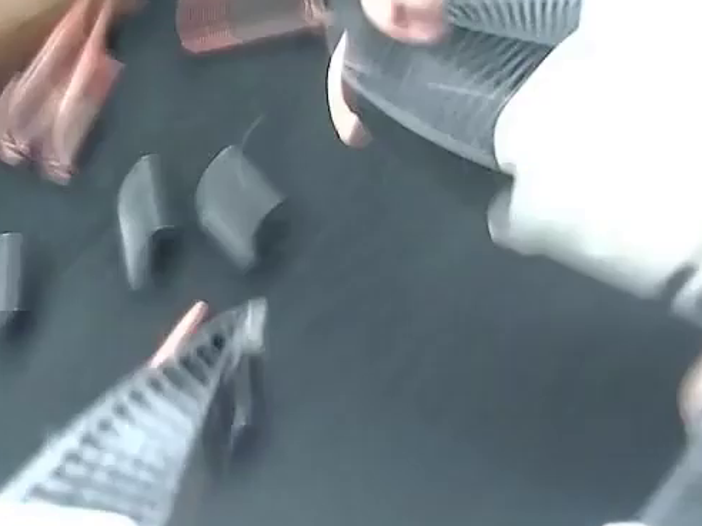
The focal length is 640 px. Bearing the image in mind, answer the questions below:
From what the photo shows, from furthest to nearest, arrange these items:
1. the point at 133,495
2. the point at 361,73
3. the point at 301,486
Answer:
the point at 301,486, the point at 361,73, the point at 133,495

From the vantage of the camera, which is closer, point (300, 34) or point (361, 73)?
point (361, 73)

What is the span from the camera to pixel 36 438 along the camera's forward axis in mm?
275

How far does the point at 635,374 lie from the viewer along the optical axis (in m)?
0.276

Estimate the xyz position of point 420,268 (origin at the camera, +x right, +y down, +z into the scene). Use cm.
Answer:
(3.1, 0.3, 29.4)

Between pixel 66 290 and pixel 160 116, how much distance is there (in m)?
0.100

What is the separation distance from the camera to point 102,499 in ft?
0.274

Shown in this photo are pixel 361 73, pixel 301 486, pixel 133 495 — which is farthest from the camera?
pixel 301 486

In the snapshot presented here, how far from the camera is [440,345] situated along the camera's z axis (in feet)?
0.926

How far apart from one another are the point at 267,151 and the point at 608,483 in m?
0.208

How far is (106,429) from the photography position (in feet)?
0.310

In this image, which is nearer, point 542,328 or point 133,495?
point 133,495

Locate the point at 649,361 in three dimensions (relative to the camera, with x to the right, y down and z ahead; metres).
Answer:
(0.123, 0.041, 0.277)

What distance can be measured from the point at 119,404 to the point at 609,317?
0.235 m

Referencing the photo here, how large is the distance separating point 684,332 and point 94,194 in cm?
27.5

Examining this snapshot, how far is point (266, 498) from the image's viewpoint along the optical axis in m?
0.263

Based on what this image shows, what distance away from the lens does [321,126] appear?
32.0 centimetres

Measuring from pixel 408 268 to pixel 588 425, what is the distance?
3.81 inches

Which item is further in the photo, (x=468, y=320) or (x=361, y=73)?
(x=468, y=320)

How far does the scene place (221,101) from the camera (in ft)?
1.071

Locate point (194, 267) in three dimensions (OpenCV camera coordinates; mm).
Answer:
(-73, 2, 298)

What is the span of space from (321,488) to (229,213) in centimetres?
13.2

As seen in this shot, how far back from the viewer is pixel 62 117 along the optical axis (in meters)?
0.315
